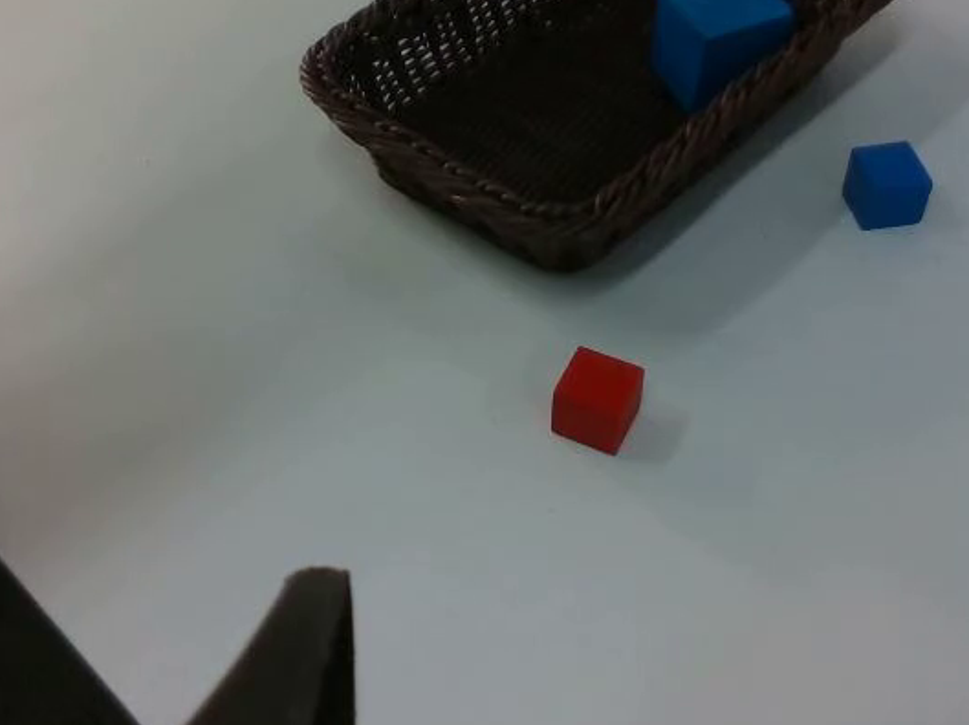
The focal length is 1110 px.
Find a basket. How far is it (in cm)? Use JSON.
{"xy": [438, 174], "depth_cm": 49.8}
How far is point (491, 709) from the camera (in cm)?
39.9
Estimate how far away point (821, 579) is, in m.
0.423
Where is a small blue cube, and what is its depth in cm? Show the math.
Location: (887, 183)
Opposite edges: (883, 143), (892, 228)
Span in the image = √((892 − 883)² + (228 − 143)²) = 85 px
Physical span ≈ 4.1 cm
Depth = focal length × physical span / span in the image = 1110 × 4.1 / 85 = 53.5 cm
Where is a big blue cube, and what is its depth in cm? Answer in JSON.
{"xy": [717, 32], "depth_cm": 54.5}
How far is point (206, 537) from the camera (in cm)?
45.6
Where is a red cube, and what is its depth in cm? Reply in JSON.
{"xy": [598, 400], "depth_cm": 45.1}
